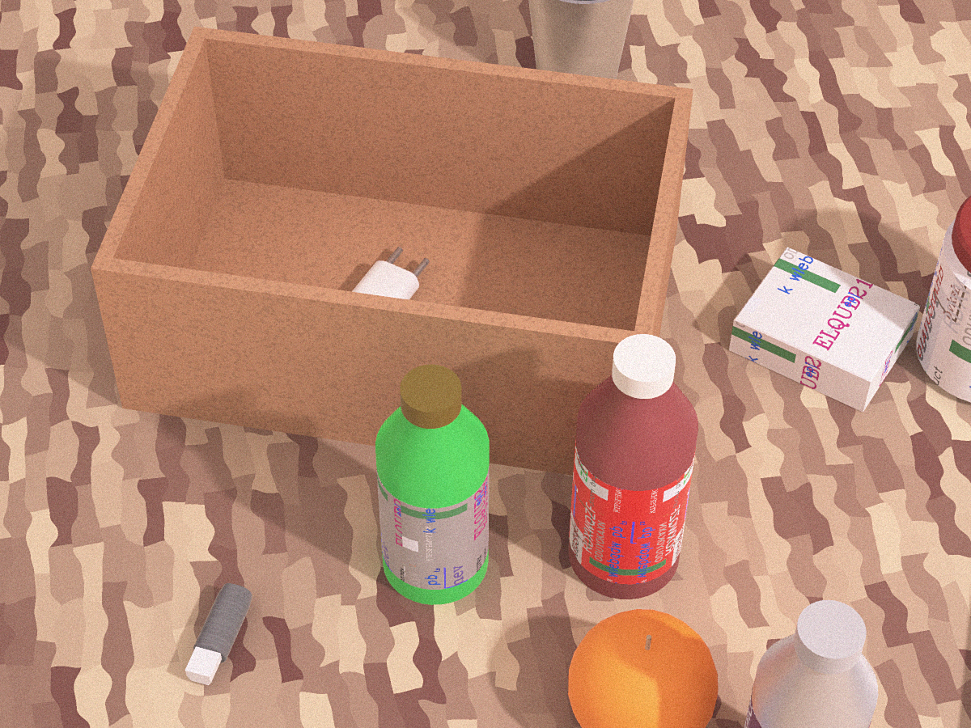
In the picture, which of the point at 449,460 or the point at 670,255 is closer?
the point at 449,460

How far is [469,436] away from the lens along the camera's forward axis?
950mm

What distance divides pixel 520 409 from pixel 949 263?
0.25 meters

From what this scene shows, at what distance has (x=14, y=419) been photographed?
3.635 feet

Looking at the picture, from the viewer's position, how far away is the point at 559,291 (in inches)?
46.04

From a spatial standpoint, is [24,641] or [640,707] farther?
[24,641]

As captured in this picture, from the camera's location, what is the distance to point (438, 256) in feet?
3.90

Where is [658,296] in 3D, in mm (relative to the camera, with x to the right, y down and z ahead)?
(91, -36, 1010)

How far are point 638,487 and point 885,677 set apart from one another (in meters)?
0.17

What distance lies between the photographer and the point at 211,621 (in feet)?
3.29

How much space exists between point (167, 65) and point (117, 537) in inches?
15.28

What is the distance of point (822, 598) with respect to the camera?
1.03 m

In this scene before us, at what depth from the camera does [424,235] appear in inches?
47.20

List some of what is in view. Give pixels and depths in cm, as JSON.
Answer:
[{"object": "bottle", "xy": [433, 490], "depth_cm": 94.9}, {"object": "box", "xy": [824, 328], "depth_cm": 111.6}]

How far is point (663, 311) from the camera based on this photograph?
3.816ft

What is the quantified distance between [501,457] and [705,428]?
121mm

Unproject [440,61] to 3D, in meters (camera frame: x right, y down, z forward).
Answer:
(-0.026, -0.178, 1.128)

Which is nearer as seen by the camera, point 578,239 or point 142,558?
point 142,558
